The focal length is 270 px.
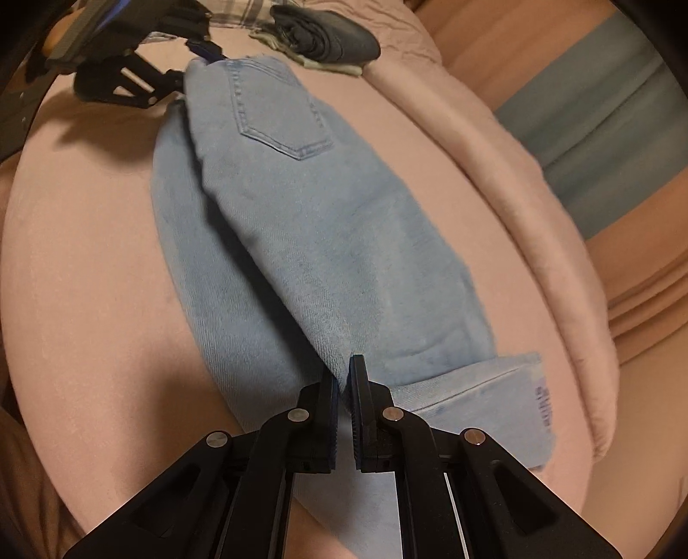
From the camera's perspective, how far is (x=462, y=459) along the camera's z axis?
59 millimetres

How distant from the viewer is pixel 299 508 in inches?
3.66

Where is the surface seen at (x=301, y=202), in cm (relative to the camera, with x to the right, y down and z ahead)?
(-2.5, -5.4, 15.3)

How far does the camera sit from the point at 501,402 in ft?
0.537

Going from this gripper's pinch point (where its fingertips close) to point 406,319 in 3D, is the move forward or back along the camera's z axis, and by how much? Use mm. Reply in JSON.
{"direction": "forward", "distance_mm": 24}

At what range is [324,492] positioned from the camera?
0.336 ft

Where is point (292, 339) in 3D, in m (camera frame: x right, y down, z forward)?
(-0.024, 0.022, 0.122)

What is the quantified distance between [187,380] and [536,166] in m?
1.198

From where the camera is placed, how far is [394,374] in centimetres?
13.8

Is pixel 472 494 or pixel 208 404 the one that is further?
pixel 208 404

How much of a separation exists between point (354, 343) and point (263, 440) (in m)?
0.077

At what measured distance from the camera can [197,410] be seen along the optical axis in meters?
0.090

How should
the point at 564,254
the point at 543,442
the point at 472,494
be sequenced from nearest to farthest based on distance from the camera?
1. the point at 472,494
2. the point at 543,442
3. the point at 564,254

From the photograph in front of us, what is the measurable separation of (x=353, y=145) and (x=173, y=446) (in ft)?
0.818

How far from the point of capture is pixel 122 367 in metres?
0.077

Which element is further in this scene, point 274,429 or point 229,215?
point 229,215

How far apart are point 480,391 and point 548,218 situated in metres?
0.475

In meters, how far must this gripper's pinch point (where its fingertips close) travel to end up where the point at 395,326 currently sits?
0.038

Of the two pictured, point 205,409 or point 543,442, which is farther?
point 543,442

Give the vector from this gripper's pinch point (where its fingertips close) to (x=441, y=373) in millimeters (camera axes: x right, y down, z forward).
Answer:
(60, 14, 23)

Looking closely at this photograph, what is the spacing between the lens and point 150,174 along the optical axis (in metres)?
0.119

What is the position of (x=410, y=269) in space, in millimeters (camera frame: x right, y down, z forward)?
(44, -15, 171)

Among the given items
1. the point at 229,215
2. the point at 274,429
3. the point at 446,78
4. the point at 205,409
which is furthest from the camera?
the point at 446,78

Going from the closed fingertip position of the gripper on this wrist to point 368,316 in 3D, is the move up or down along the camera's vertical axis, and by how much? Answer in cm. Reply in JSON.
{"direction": "up", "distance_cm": 2.4}

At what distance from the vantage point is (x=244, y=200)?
0.131 metres

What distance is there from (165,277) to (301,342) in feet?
0.240
